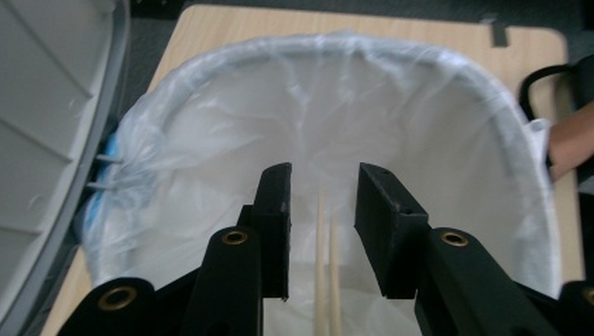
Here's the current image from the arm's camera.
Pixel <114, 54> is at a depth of 15 centimetres.
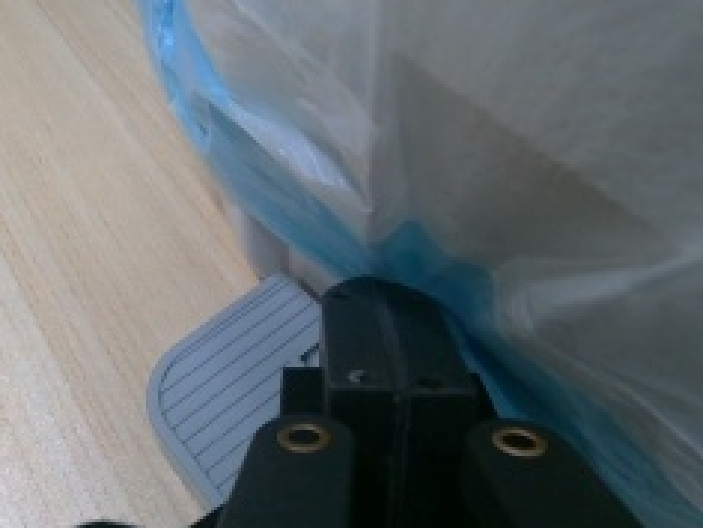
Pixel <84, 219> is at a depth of 14 centimetres.
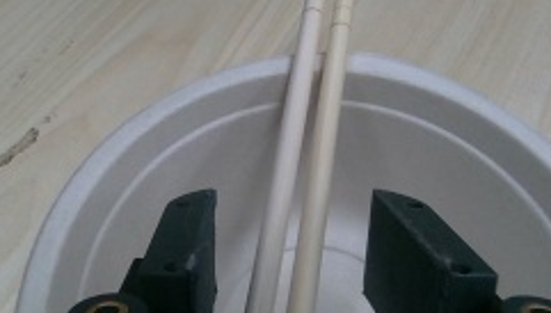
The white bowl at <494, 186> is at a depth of 13 centimetres.
